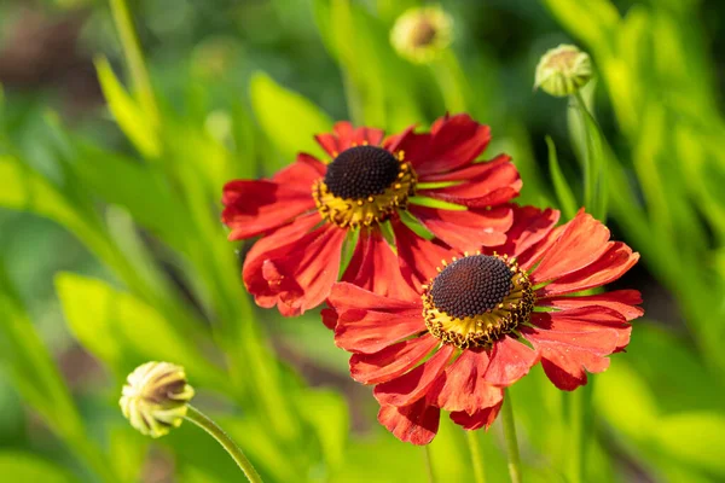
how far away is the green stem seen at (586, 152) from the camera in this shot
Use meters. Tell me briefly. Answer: In this image, the depth of the green stem seen at (586, 152) is roughly 0.287 meters.
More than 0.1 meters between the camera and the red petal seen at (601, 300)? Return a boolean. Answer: true
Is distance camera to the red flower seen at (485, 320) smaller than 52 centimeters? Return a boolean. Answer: true
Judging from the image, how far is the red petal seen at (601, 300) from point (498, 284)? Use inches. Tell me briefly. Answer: The real-world distance between the red petal seen at (601, 300) and point (498, 284) is approximately 0.7 inches.
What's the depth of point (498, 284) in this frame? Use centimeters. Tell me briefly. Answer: The distance between the lens and point (498, 284) is 26.1 centimeters.
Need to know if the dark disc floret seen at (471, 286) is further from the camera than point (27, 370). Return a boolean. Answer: false
